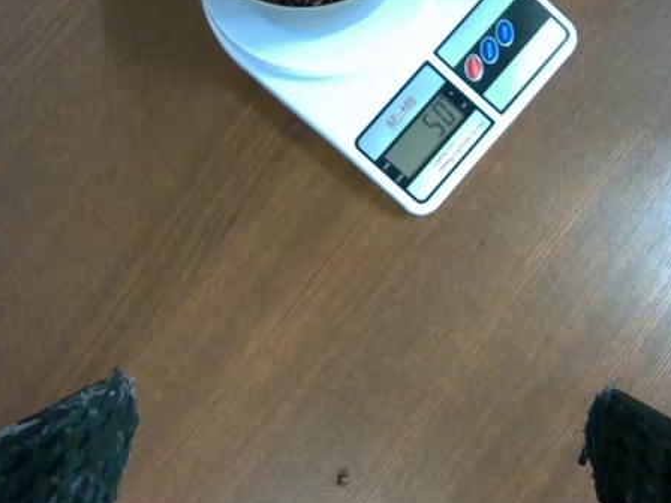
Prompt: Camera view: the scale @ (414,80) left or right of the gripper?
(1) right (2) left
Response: (1)

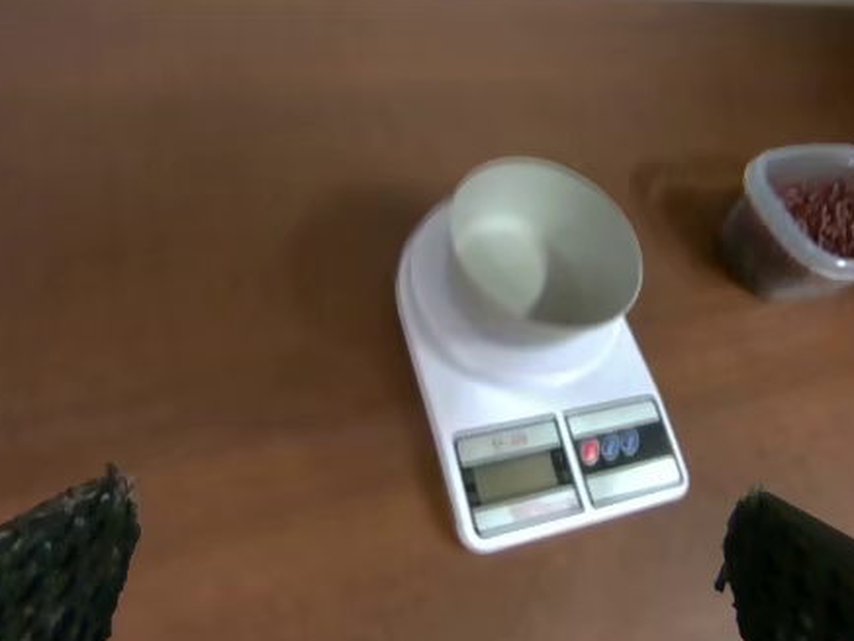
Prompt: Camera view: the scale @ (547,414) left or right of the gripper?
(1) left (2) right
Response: (2)

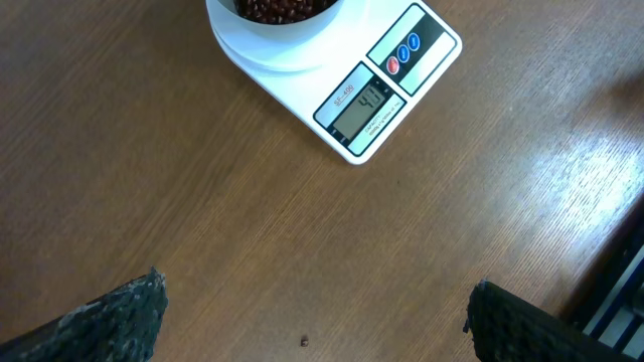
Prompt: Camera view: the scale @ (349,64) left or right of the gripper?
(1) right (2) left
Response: (1)

